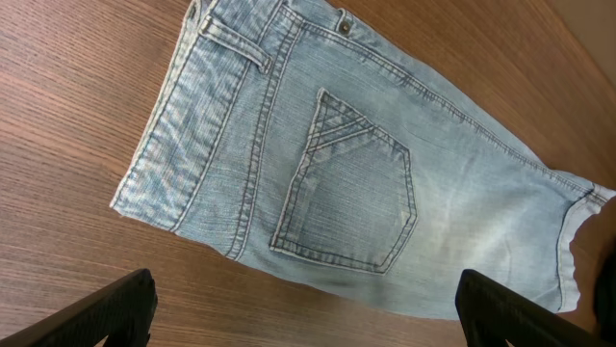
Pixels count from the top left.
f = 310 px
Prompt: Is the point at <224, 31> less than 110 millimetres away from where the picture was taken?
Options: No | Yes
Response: No

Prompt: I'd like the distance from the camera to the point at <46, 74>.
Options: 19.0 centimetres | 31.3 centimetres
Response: 19.0 centimetres

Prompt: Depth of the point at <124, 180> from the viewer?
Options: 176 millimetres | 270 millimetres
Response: 176 millimetres

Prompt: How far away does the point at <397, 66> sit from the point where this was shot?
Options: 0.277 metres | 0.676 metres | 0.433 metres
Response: 0.277 metres

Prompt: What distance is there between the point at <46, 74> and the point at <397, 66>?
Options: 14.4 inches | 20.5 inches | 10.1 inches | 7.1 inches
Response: 10.1 inches

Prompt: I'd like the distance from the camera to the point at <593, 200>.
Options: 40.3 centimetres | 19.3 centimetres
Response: 40.3 centimetres

